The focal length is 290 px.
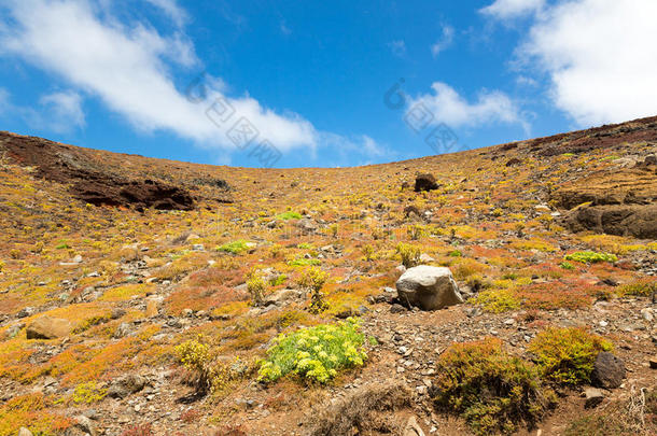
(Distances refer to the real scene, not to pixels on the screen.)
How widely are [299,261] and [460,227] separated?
1101 cm

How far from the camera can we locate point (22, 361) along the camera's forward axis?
26.6 feet

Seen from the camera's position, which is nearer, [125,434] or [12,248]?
[125,434]

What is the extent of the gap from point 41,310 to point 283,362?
11.9 m

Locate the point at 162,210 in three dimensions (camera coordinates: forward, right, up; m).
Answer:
(31.55, -17.90, 0.81)

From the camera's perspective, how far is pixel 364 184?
41.2 meters

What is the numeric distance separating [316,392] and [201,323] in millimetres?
5670

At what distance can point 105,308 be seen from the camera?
11.1 metres

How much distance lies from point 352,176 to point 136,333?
141ft

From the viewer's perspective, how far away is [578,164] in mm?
26484

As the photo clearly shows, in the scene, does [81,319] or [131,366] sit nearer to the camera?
[131,366]

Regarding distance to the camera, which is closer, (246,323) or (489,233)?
(246,323)

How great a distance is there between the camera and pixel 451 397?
5176mm

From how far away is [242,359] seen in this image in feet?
23.8

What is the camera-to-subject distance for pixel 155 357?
25.5 feet

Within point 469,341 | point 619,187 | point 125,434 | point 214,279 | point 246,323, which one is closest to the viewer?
point 125,434

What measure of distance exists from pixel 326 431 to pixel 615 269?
11.4 meters

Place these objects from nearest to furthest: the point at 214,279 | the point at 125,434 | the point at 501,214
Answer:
the point at 125,434
the point at 214,279
the point at 501,214

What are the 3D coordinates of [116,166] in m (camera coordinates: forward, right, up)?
(42.09, -30.37, 7.42)

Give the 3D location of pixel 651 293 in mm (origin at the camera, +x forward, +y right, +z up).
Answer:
(7445, 8188, -1914)

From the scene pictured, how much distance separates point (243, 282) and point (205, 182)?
3721 cm

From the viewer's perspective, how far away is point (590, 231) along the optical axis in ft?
49.5

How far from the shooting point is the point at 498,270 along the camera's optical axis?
36.5 feet
